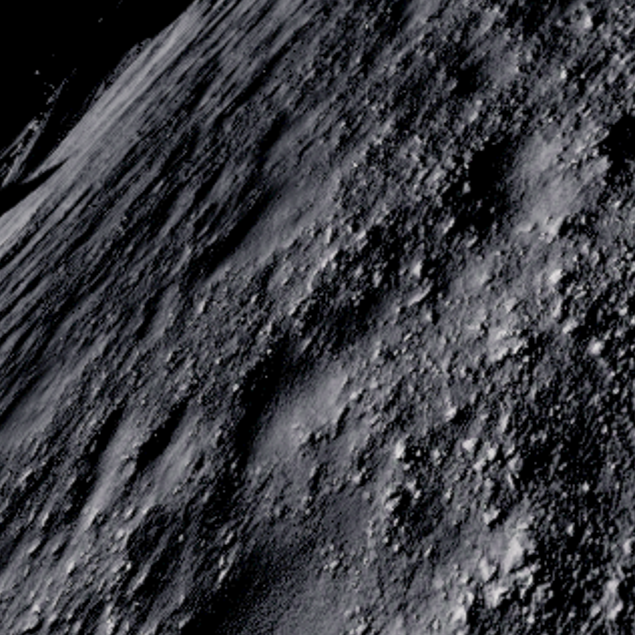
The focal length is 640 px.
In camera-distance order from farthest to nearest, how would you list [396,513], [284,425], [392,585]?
[284,425], [396,513], [392,585]

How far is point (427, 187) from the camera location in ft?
15.7

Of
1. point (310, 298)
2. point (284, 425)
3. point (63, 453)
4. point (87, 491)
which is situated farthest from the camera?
point (63, 453)

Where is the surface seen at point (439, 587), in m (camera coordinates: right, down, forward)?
(0.51, 1.13, 2.86)

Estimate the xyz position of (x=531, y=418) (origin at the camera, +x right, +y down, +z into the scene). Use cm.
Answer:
(98, 45, 302)

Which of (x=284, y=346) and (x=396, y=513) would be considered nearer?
(x=396, y=513)

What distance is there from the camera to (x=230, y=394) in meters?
4.96

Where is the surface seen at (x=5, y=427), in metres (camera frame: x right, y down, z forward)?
(-3.91, 1.33, 8.17)

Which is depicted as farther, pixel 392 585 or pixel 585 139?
pixel 585 139

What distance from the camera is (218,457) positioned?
15.0 ft

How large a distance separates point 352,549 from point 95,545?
2.56 meters

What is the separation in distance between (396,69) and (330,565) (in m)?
5.01

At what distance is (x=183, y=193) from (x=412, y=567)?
22.8 ft

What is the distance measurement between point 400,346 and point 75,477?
3.63m

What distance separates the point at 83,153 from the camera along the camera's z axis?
19984mm

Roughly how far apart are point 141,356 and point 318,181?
251cm

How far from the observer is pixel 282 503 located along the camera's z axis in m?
3.85

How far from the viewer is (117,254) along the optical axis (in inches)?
369

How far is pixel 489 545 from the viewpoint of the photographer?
281cm

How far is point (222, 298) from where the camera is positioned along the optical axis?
6093mm

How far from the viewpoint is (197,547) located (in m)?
4.15

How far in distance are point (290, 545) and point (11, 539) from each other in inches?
153

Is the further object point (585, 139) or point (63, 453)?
point (63, 453)
